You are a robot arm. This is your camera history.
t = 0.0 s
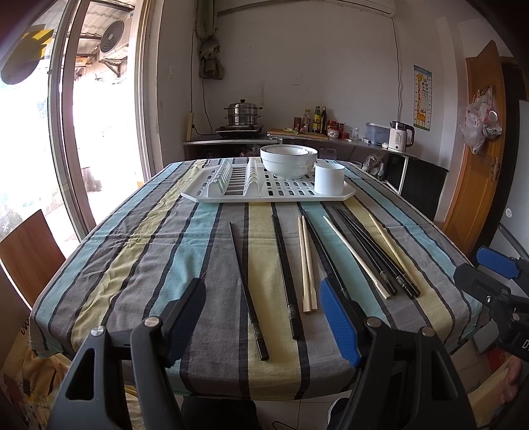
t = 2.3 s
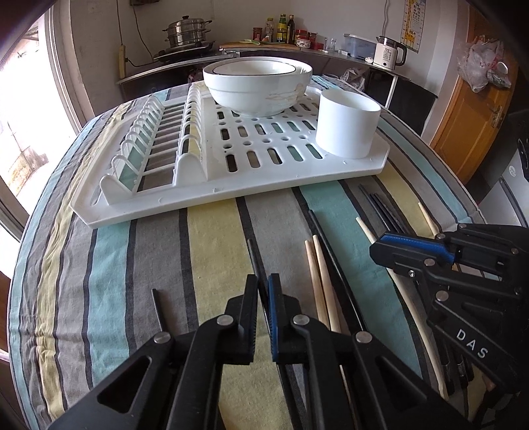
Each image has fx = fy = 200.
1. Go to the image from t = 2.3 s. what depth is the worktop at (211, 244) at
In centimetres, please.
about 15.3 cm
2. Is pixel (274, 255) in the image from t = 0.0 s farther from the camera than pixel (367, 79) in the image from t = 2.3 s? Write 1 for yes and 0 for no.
0
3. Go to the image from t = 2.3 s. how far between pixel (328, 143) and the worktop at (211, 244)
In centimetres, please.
about 15.9 cm
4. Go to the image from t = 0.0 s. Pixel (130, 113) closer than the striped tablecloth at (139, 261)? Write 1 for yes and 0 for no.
0
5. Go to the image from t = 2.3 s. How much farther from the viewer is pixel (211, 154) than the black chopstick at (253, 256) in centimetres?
about 5.8 cm
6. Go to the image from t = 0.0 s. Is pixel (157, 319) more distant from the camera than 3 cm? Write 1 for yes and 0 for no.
1
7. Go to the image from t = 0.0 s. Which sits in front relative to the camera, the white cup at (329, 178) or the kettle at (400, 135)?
the white cup
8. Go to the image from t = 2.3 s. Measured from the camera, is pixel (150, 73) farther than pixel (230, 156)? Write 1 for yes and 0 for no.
1
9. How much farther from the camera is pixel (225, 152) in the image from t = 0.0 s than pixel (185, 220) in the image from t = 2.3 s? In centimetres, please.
140.1 cm
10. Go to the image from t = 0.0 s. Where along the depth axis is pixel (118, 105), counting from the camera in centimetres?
about 163.3 cm
